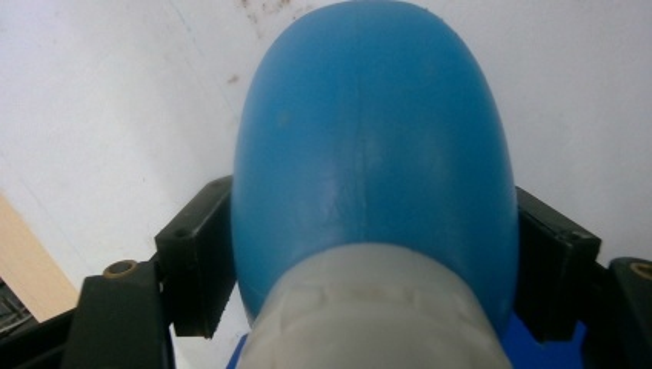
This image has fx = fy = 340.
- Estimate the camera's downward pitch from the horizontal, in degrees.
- About 69°
